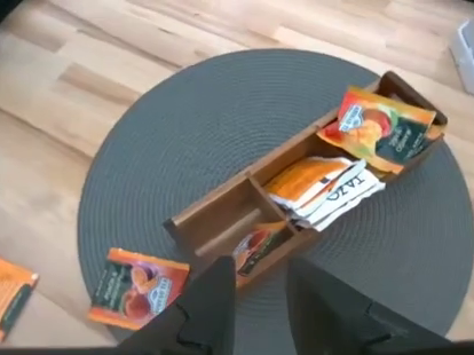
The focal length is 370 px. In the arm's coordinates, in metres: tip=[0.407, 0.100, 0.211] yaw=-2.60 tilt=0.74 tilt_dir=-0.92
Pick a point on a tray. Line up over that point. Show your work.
Tray: at (227, 218)
Going straight down, the gripper lands at: (267, 325)
Error right in the image ~ -0.032 m
Error up in the image ~ 0.090 m
Image right, in the arm's axes = (cos(yaw), sin(yaw)) = (cos(-2.60), sin(-2.60)) = (-0.857, -0.516)
Image up, in the arm's axes = (-sin(yaw), cos(yaw)) = (0.516, -0.857)
Move = error right * image right + error up * image up = -0.032 * (-0.857, -0.516) + 0.090 * (0.516, -0.857) = (0.074, -0.061) m
Goal = tip + move = (0.407, 0.100) + (0.074, -0.061) = (0.481, 0.039) m
Length of the move = sqrt(0.074**2 + (-0.061)**2) = 0.096 m
Lined up before moving (within 0.02 m)? 0.096 >= 0.02, so no
